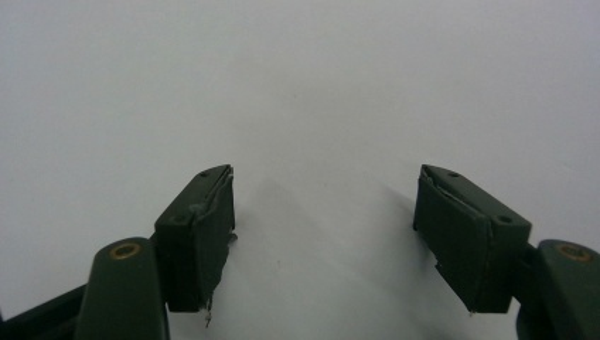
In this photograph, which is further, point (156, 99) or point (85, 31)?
point (85, 31)

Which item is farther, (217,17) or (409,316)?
(217,17)

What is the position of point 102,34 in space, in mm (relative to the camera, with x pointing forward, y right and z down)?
(159, -102, -70)

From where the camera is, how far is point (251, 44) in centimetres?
15.5

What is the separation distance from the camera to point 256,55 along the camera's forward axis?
151mm

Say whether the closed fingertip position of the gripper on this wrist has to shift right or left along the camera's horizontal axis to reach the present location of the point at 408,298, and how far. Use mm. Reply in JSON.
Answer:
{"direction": "right", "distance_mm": 27}

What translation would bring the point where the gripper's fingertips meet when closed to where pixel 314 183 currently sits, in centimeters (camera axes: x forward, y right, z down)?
(0.7, -0.3, -0.1)

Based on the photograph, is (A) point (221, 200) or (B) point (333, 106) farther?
(B) point (333, 106)

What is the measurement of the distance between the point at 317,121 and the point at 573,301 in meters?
0.100

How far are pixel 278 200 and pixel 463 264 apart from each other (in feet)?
0.214

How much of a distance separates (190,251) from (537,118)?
15.2cm

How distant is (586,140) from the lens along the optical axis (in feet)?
0.427

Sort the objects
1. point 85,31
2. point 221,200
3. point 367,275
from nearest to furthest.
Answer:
point 221,200
point 367,275
point 85,31

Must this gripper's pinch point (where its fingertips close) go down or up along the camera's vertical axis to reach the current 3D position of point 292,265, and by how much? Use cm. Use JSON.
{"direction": "down", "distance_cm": 2.6}

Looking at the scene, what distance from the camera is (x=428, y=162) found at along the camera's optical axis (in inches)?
4.89

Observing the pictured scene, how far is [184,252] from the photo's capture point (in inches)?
2.56

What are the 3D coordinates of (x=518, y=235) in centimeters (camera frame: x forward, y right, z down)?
(6.3, 4.5, 1.4)

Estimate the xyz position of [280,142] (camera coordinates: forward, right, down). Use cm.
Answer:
(12.8, -0.8, -1.1)

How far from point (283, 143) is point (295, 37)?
0.065 metres

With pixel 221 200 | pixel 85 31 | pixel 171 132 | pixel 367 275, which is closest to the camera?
pixel 221 200

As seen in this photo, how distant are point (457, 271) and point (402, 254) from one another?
3.4 centimetres

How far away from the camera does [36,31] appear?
0.521ft

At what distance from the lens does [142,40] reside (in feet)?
0.514

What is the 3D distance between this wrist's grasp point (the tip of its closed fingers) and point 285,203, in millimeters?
16

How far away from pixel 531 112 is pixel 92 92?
0.199 meters

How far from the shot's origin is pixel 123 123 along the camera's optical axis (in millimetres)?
132

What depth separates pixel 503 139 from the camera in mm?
130
